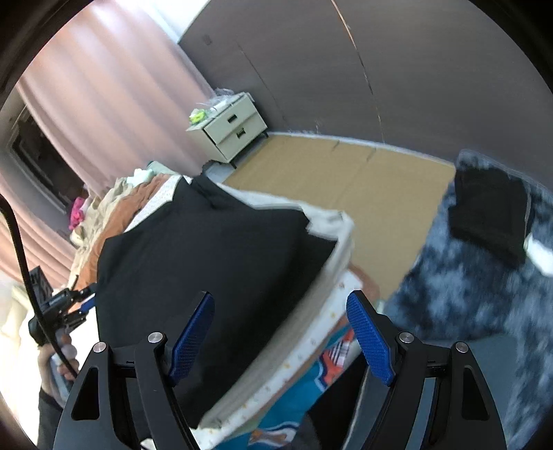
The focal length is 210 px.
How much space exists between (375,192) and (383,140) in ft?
1.05

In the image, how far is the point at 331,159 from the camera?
40.07 inches

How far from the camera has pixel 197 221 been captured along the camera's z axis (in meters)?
0.23

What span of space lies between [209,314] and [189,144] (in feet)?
5.50

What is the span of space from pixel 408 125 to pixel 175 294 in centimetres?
97.2

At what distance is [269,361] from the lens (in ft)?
0.64

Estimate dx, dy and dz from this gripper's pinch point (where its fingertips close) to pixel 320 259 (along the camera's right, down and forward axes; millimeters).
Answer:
(36, -18, 60)

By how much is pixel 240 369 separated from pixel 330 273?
5.08 inches

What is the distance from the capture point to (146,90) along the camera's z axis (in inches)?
40.50

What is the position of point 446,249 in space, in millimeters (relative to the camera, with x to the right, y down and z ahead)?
(526, 37, 523)

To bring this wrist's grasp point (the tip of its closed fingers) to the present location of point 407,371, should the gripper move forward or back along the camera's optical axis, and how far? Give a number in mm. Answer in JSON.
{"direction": "back", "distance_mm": 79}

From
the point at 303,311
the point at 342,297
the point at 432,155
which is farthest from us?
the point at 432,155

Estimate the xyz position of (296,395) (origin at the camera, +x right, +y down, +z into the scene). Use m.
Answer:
(0.029, 0.265, 0.289)

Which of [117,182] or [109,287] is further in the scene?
[117,182]

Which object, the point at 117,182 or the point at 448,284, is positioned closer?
the point at 448,284

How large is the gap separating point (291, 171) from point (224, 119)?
0.58 m

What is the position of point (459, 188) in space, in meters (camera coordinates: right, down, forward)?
(0.654, -0.180, 0.555)

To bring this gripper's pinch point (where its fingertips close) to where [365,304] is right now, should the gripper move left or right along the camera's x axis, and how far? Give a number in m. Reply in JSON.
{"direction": "right", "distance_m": 0.040}

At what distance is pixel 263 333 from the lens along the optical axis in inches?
6.34

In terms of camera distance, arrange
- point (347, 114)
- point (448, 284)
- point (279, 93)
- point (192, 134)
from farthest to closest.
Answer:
point (192, 134), point (279, 93), point (347, 114), point (448, 284)

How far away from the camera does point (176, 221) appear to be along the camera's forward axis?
0.863 feet

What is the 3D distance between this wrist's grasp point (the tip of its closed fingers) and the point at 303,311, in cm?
8.9

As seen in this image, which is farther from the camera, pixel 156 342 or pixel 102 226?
pixel 102 226

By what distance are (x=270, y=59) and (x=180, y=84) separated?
784mm

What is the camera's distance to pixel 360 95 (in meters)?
0.73

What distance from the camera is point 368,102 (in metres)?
0.74

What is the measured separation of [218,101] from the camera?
124.5 cm
